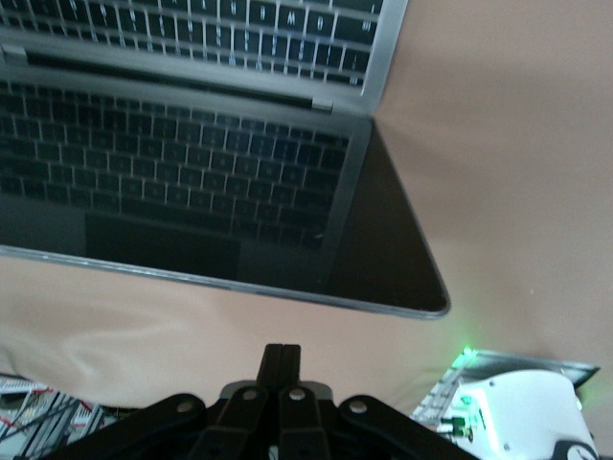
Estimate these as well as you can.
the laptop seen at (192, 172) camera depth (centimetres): 19.0
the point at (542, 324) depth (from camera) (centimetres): 44.8
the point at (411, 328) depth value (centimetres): 46.1
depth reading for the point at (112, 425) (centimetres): 10.1
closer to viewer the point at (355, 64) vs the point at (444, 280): point at (355, 64)
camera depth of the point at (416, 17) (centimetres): 24.5
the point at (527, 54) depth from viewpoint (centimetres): 25.6
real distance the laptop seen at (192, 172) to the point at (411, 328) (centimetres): 36.2
